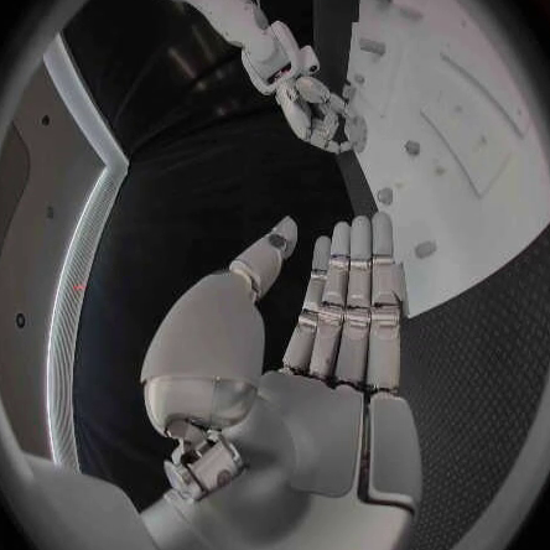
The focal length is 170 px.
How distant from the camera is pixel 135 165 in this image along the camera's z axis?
1001mm

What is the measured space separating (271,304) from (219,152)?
0.82 metres

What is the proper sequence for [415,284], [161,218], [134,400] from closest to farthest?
1. [415,284]
2. [134,400]
3. [161,218]

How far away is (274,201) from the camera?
757 mm

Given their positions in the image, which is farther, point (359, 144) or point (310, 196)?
point (310, 196)

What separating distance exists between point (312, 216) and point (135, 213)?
3.386 feet

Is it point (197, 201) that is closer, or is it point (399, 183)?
point (399, 183)

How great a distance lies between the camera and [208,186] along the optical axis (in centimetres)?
82.0

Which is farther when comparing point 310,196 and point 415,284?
point 310,196

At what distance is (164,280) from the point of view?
0.65 metres

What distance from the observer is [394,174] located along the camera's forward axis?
0.20 meters

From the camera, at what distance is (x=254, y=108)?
1.00 metres

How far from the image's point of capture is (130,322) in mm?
594

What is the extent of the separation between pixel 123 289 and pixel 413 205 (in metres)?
1.07

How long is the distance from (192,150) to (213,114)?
276 mm

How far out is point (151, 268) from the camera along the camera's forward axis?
2.233 feet

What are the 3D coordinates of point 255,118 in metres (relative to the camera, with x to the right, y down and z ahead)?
(-0.138, -0.910, 1.036)

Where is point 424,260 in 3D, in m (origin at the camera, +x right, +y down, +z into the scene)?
(0.200, -0.016, 0.176)

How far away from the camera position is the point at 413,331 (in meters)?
0.21

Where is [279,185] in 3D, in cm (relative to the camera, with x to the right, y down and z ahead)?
(2.1, -35.1, 79.0)

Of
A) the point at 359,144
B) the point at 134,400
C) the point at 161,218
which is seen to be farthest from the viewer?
the point at 161,218

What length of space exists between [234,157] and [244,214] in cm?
36.9

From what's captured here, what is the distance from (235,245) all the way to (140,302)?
0.48m
